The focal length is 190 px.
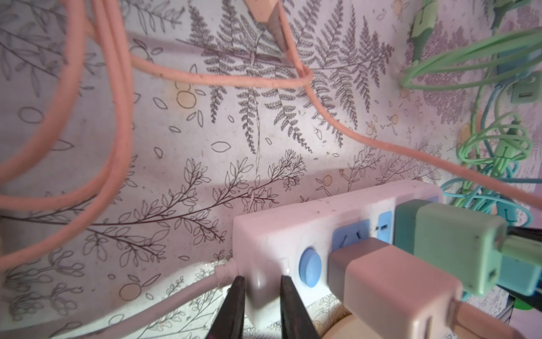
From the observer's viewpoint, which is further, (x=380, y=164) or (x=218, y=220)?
(x=380, y=164)

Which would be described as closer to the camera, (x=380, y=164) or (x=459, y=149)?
(x=380, y=164)

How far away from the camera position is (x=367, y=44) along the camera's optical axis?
141 mm

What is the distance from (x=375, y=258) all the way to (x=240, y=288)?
0.07 meters

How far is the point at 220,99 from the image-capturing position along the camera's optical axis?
0.10 m

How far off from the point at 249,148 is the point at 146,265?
7.8 centimetres

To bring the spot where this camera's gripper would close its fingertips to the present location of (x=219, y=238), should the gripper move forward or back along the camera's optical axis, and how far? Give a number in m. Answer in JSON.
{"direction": "forward", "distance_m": 0.017}

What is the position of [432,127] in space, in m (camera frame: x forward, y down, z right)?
(0.198, -0.049, 0.177)

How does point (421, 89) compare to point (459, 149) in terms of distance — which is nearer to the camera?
point (421, 89)

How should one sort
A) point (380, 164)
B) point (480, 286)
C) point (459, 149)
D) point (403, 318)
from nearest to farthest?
point (403, 318)
point (480, 286)
point (380, 164)
point (459, 149)

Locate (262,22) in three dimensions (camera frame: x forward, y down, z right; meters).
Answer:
(0.101, -0.078, 0.000)

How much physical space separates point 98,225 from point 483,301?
2.035 feet

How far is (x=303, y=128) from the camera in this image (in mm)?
127

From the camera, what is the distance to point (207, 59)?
95 millimetres

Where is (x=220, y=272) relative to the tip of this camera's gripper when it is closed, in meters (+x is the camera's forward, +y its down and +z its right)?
(0.009, -0.003, -0.022)

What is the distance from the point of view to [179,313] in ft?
0.35

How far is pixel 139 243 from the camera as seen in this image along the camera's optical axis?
3.67 inches

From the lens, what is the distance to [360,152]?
0.15 metres

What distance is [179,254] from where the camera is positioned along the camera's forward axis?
0.336 feet

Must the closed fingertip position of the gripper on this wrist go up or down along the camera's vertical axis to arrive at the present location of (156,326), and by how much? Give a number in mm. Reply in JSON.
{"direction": "down", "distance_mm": 24}

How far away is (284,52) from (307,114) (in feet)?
0.12

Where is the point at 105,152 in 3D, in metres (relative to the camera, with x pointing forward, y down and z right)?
(0.083, -0.010, -0.069)

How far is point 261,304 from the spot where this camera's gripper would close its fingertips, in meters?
0.007

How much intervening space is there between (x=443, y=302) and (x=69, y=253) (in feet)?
0.53

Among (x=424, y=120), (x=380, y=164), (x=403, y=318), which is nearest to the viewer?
(x=403, y=318)

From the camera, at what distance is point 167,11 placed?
0.279 feet

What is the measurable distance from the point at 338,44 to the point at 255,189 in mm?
108
